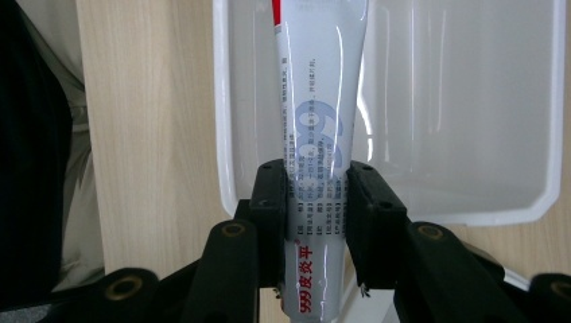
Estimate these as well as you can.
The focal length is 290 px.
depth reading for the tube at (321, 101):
8.9 cm.
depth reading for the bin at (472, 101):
28.6 cm.
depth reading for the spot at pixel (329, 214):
9.3 cm.
